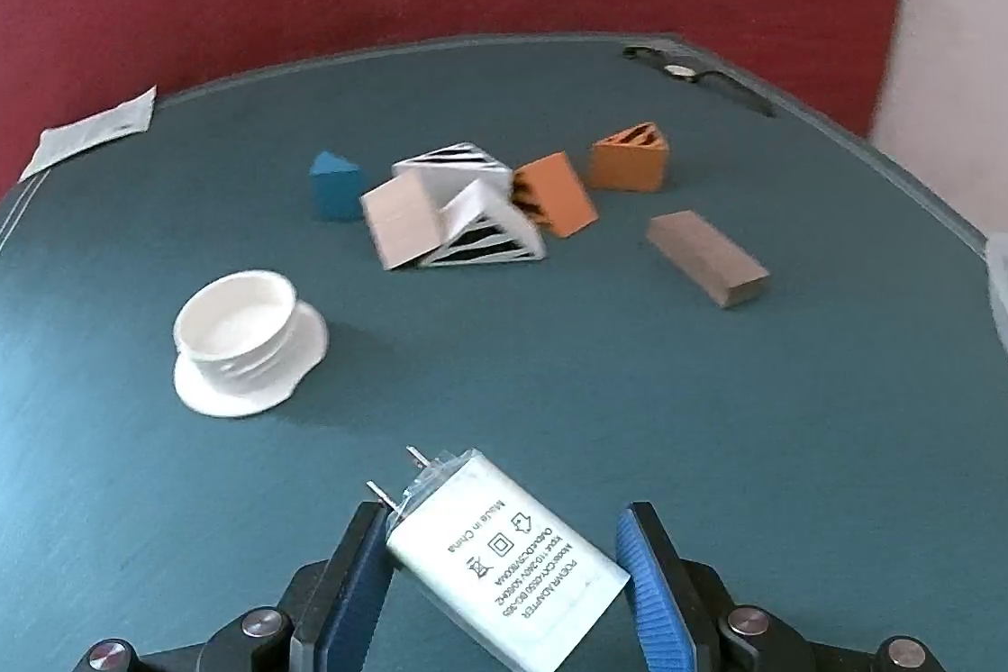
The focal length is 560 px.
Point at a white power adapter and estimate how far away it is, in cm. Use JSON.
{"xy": [514, 576], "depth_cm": 9.9}
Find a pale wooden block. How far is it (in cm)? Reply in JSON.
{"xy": [399, 210], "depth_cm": 23.9}
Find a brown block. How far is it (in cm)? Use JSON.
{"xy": [689, 242], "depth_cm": 24.6}
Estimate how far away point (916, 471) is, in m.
0.177
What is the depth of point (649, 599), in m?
0.092
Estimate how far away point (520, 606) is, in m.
0.096
